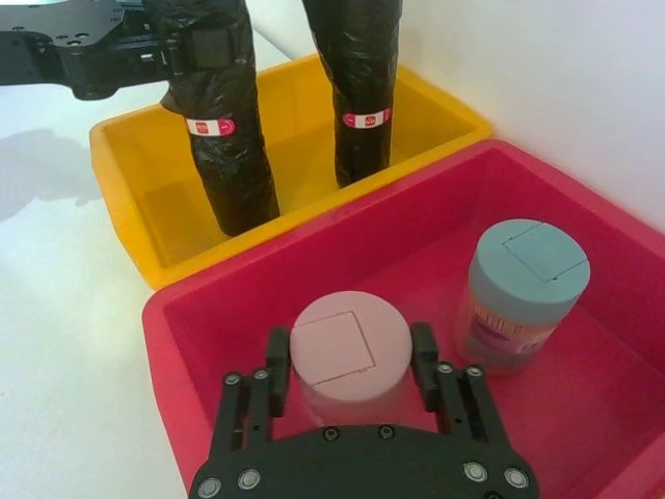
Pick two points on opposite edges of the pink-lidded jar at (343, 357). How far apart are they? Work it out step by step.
True size ≈ 4.7 cm
Endpoints: (292, 360), (410, 355)
Size in the image = sqrt((410 - 292)^2 + (360 - 355)^2) = 118 px
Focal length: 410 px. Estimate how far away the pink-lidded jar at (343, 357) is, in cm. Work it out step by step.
Depth = focal length * true size / size in the image = 410 * 4.7 / 118 = 16.3 cm
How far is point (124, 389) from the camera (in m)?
0.242
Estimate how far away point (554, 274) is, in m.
0.174
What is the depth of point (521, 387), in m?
0.222
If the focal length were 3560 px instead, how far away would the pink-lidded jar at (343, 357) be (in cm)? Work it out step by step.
Depth = focal length * true size / size in the image = 3560 * 4.7 / 118 = 141.8 cm
